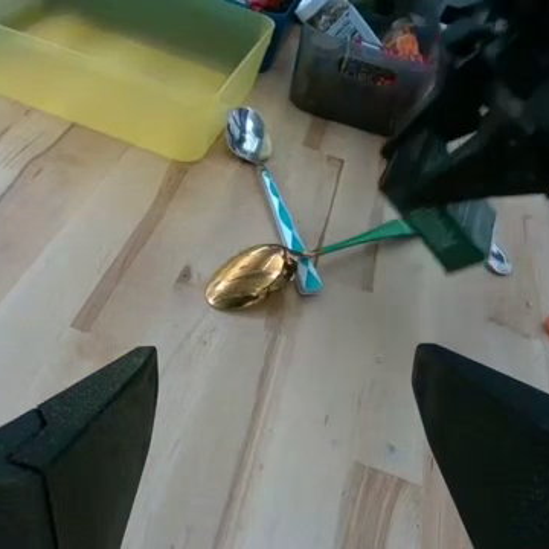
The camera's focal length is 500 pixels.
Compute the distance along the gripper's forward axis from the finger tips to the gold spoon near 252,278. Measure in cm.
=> ~20.7 cm
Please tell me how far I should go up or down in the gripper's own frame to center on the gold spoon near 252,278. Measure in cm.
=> 5.4 cm down
